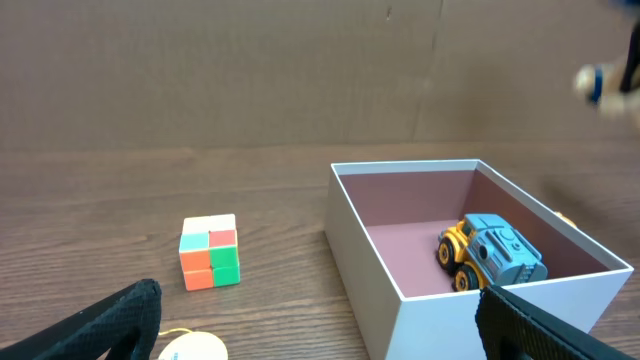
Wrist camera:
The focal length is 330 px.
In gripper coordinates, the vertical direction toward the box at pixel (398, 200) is down.
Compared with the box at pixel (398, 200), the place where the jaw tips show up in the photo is lower.
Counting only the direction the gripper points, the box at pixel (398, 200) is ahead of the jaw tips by 28 centimetres.
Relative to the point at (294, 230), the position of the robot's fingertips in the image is lower.
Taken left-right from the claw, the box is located 10 centimetres right.
